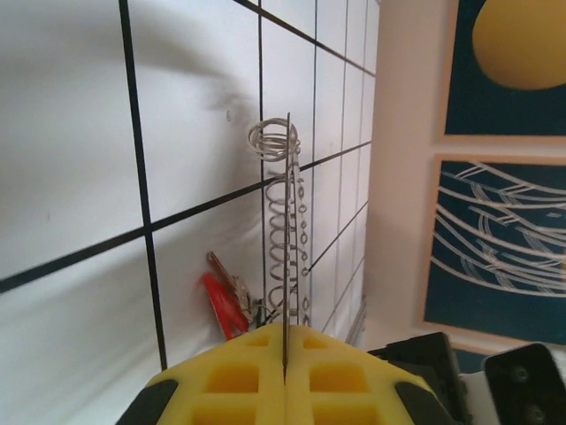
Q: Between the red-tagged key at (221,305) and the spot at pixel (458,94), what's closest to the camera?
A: red-tagged key at (221,305)
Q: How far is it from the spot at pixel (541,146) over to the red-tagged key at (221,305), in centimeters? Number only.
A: 58.0
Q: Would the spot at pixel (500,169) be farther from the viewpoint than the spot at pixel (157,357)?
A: yes
